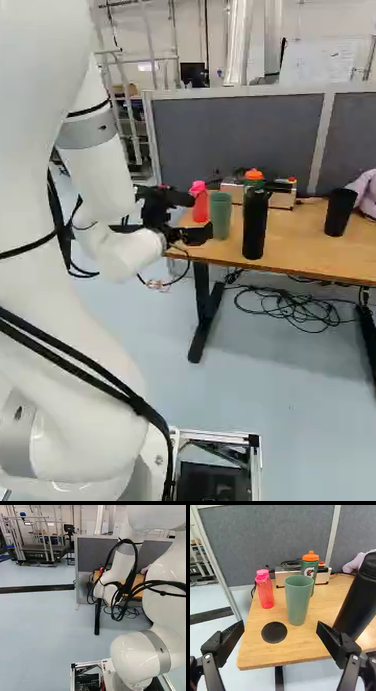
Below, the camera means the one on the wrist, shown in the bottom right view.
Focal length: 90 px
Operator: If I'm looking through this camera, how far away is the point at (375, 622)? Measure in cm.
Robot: Maybe 34.2 cm.
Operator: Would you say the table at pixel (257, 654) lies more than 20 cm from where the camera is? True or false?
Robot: True
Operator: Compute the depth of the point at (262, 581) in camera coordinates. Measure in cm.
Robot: 35.0 cm or so.
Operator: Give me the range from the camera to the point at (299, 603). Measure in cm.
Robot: It's 28.4 cm away.
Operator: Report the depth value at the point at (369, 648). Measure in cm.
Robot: 26.7 cm or so.
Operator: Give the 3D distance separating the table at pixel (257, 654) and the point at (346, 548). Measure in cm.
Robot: Just about 89.8 cm.
